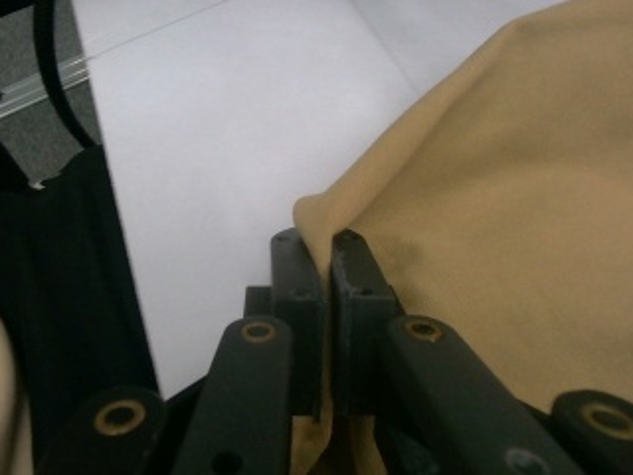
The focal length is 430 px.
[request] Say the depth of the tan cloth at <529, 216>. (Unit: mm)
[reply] 107 mm
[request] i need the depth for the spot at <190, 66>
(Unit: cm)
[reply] 16.5 cm
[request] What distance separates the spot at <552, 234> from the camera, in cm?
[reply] 10.5 cm
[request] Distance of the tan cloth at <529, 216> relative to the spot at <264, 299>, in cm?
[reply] 6.6 cm
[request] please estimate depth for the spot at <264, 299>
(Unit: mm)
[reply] 88 mm
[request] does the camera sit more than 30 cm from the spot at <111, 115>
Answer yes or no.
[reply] no
